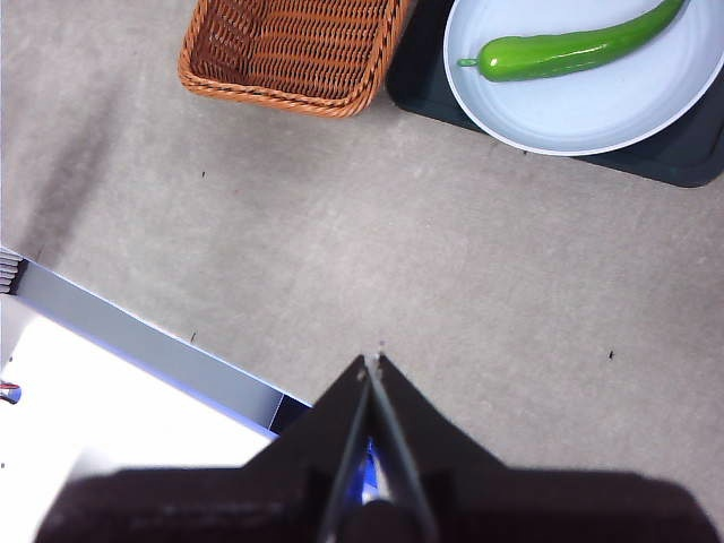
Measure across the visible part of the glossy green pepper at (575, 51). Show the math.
True span ≈ 2.8 cm
Endpoints: (571, 32), (579, 70)
Span in pixels = √((579 - 571)² + (70 - 32)²) = 39 px
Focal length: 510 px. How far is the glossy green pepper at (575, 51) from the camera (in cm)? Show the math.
Depth = focal length · true span / span in pixels = 510 · 2.8 / 39 = 36.6 cm
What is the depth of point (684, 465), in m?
0.332
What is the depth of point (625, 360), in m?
0.354
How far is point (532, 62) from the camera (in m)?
0.379
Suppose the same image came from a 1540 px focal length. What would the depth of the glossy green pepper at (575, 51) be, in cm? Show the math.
Depth = focal length · true span / span in pixels = 1540 · 2.8 / 39 = 110.6 cm
